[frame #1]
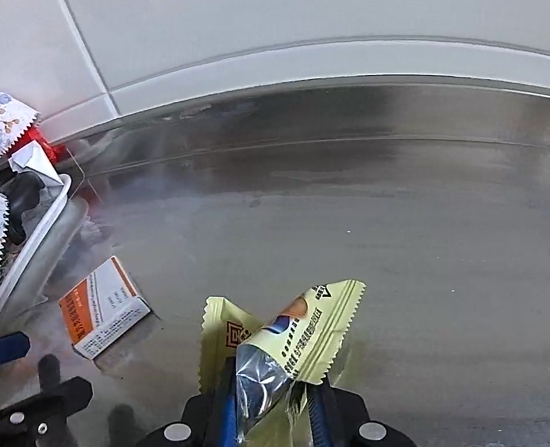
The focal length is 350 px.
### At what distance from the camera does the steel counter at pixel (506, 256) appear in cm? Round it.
17cm

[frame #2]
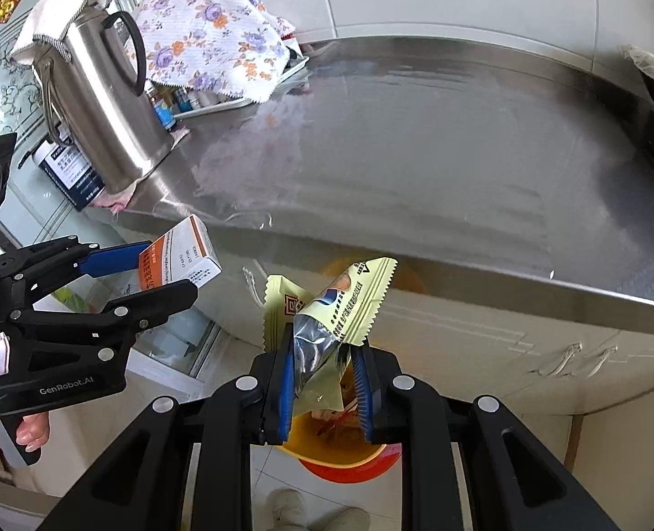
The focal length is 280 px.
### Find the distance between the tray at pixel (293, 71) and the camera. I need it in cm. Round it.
48cm

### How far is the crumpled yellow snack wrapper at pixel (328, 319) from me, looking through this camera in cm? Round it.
11cm

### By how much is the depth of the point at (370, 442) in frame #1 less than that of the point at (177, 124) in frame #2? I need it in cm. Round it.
41cm

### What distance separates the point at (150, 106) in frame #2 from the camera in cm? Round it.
34cm

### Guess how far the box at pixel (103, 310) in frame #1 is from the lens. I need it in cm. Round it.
18cm

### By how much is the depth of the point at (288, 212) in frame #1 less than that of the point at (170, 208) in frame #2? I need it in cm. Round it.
6cm

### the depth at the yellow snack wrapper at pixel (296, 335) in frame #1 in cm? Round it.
11cm

